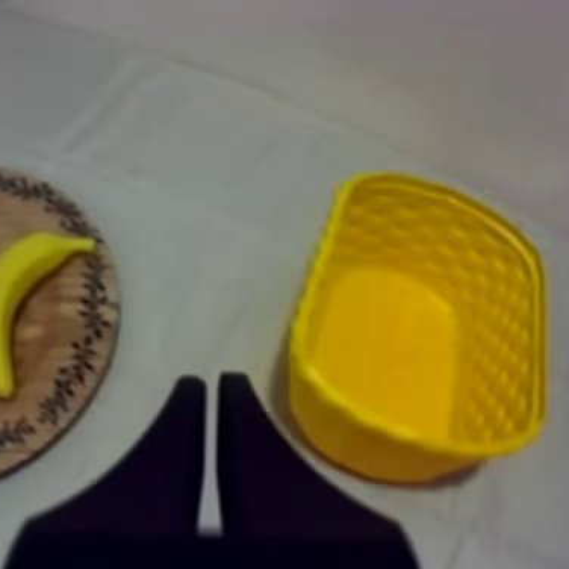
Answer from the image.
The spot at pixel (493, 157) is 3.7 cm above the table.
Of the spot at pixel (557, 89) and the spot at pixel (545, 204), the spot at pixel (557, 89) is higher.
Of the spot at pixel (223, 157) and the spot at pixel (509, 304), the spot at pixel (223, 157) is lower.
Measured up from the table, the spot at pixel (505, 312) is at 5.8 cm.
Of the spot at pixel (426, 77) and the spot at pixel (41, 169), the spot at pixel (426, 77) is higher.
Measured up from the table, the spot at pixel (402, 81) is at 7.3 cm.
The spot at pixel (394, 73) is 7.8 cm above the table.
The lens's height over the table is 40.5 cm.
